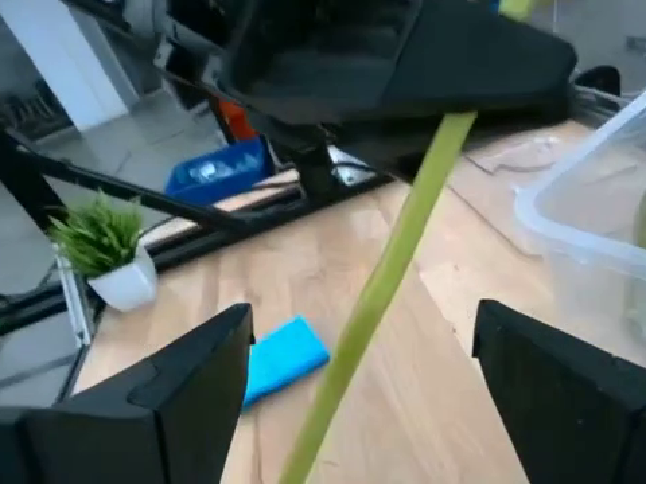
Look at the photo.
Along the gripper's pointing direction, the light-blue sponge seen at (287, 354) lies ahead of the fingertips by 253 millimeters.
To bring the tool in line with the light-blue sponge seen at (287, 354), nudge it left.
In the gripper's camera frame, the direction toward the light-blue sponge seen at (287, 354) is down.
